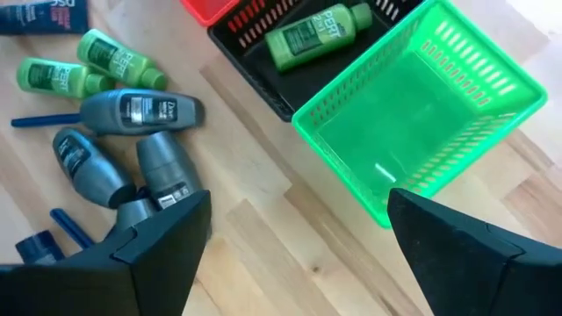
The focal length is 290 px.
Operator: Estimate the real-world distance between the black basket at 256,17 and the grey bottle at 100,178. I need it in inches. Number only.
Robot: 8.2
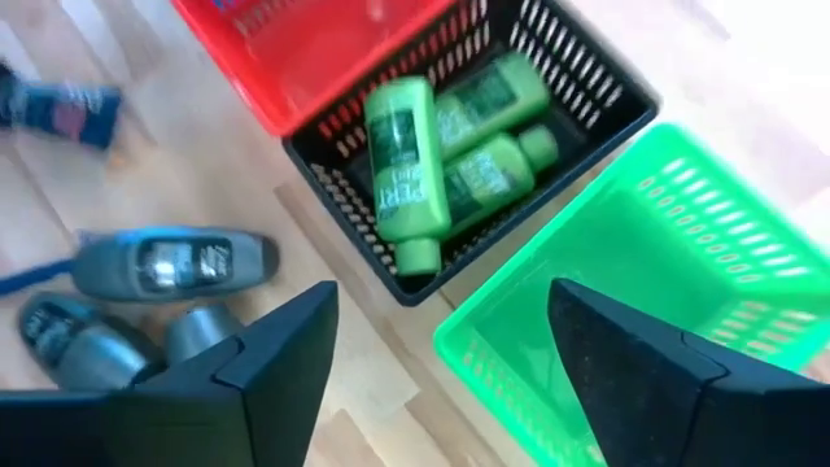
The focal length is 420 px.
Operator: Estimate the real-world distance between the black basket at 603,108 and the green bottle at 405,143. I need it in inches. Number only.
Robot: 4.3
